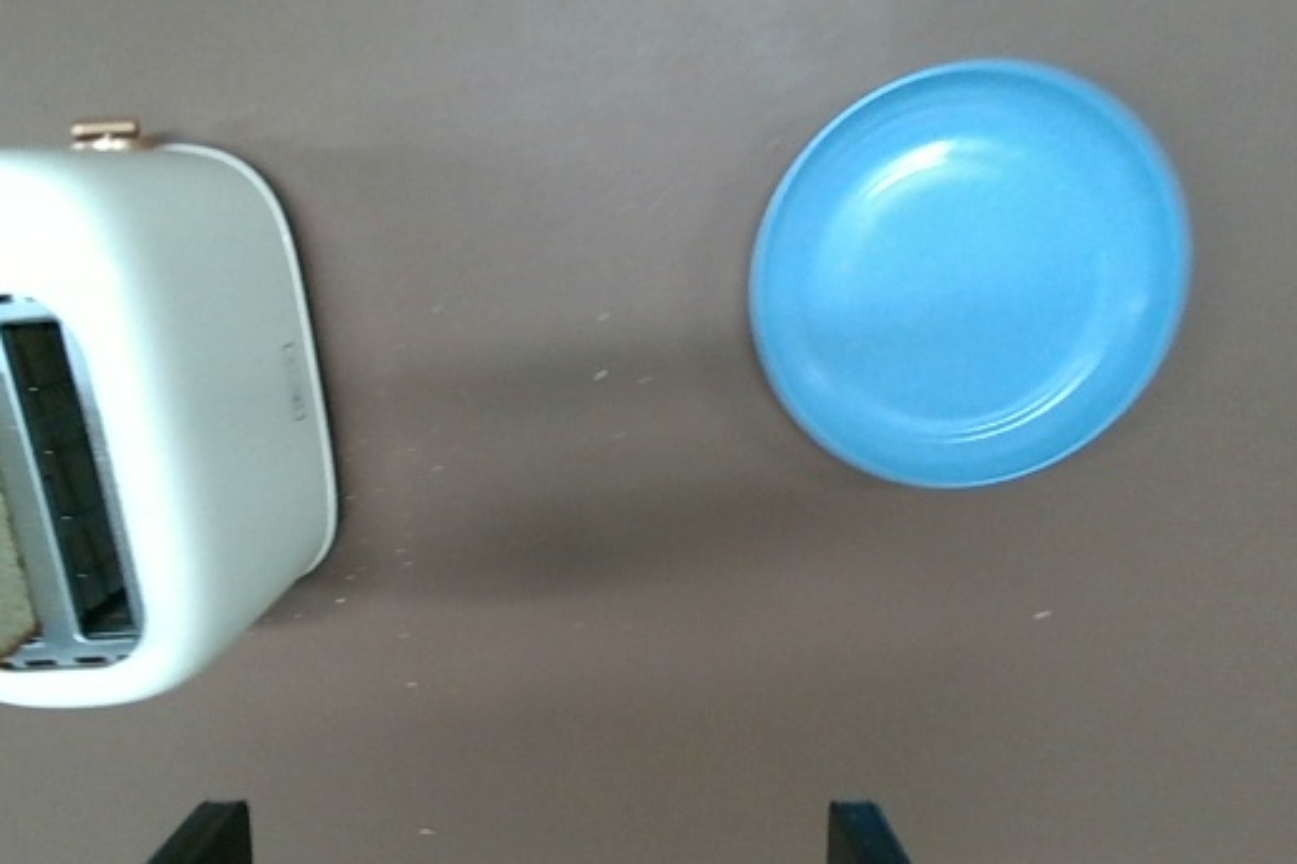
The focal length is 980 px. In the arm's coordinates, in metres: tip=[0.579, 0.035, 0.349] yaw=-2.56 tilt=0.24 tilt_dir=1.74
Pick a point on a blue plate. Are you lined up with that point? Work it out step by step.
Blue plate: at (968, 283)
Going straight down, the gripper lands at: (650, 363)
Gap right in the picture ≈ 0.155 m
Gap up in the picture ≈ 0.041 m
Picture right, in the arm's axes = (cos(yaw), sin(yaw)) = (cos(-2.56), sin(-2.56)) = (-0.836, -0.549)
Picture up, in the arm's axes = (-sin(yaw), cos(yaw)) = (0.549, -0.836)
Move = gap right × picture right + gap up × picture up = 0.155 × (-0.836, -0.549) + 0.041 × (0.549, -0.836) = (-0.107, -0.119) m
New position = tip + move = (0.579, 0.035) + (-0.107, -0.119) = (0.472, -0.084) m
Length of the move = √((-0.107)² + (-0.119)²) = 0.160 m
Lined up (within 0.02 m)? 0.160 ≥ 0.02, so no
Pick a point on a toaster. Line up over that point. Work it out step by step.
Toaster: at (112, 288)
Going straight down, the gripper lands at: (650, 363)
Gap right in the picture ≈ -0.186 m
Gap up in the picture ≈ 0.063 m
Picture right, in the arm's axes = (cos(yaw), sin(yaw)) = (cos(-2.56), sin(-2.56)) = (-0.836, -0.549)
Picture up, in the arm's axes = (-sin(yaw), cos(yaw)) = (0.549, -0.836)
Move = gap right × picture right + gap up × picture up = -0.186 × (-0.836, -0.549) + 0.063 × (0.549, -0.836) = (0.190, 0.049) m
New position = tip + move = (0.579, 0.035) + (0.190, 0.049) = (0.769, 0.084) m
Length of the move = √(0.190² + 0.049²) = 0.196 m
Lined up before moving (within 0.02 m)? 0.196 ≥ 0.02, so no
